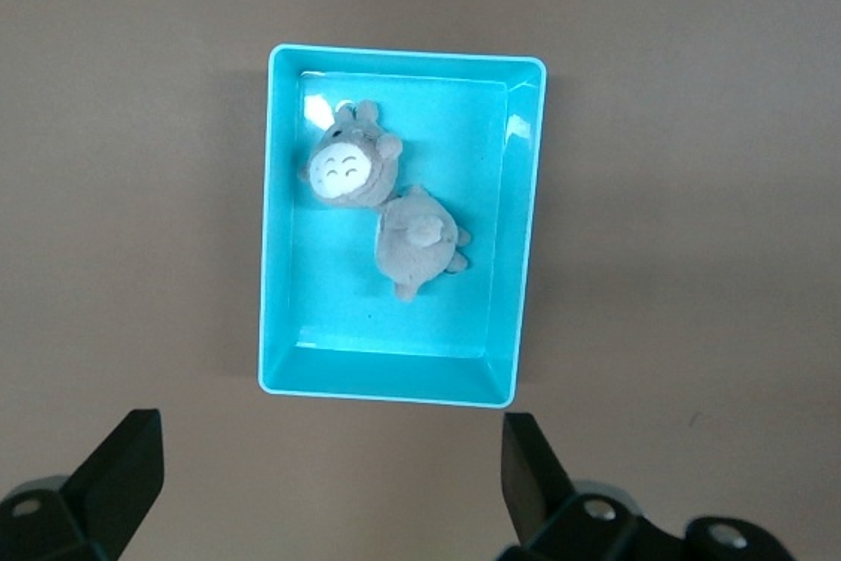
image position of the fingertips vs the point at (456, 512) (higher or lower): Higher.
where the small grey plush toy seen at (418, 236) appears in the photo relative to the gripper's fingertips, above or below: Above.
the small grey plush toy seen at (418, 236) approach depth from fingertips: 36.5 cm.
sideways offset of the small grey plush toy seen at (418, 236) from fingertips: Right: 5.5 cm.
